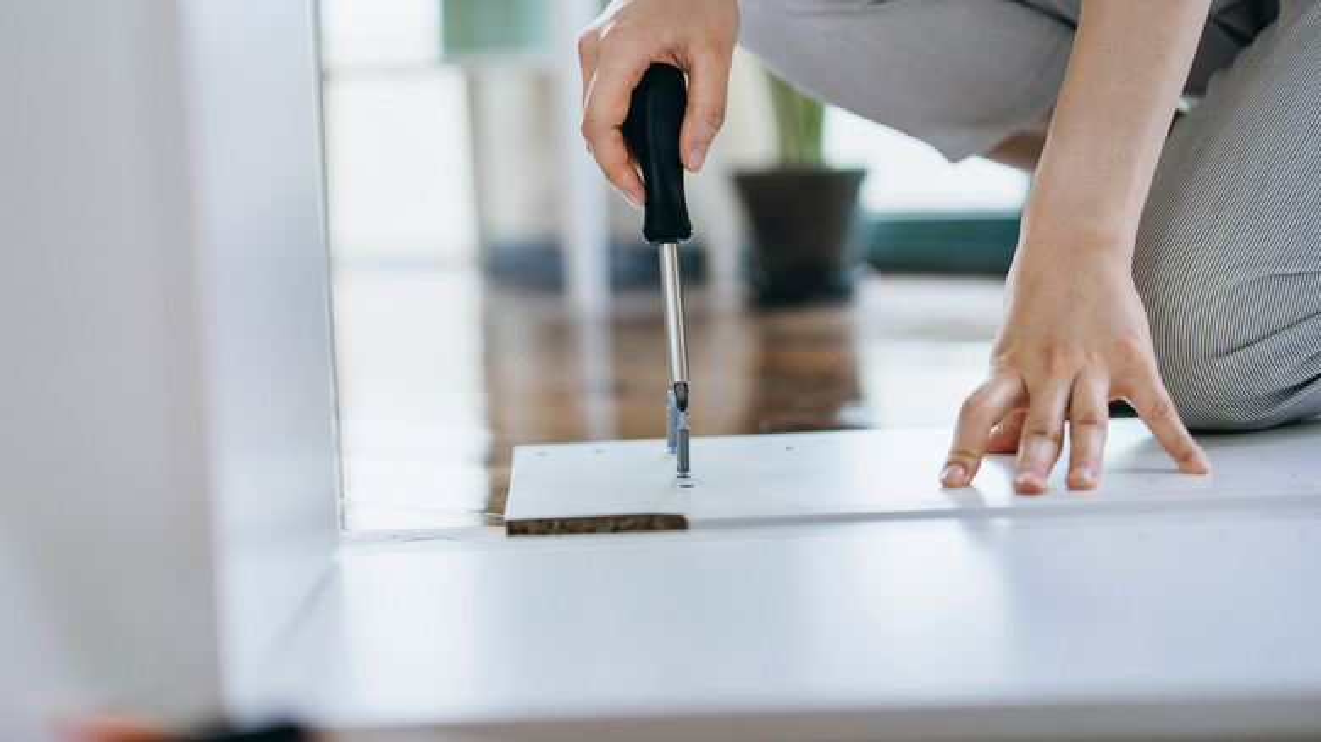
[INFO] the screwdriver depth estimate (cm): 86.2
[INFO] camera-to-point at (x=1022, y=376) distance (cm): 87.2
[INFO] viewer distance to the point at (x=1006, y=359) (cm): 88.3
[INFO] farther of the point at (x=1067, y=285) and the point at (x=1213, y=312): point at (x=1213, y=312)
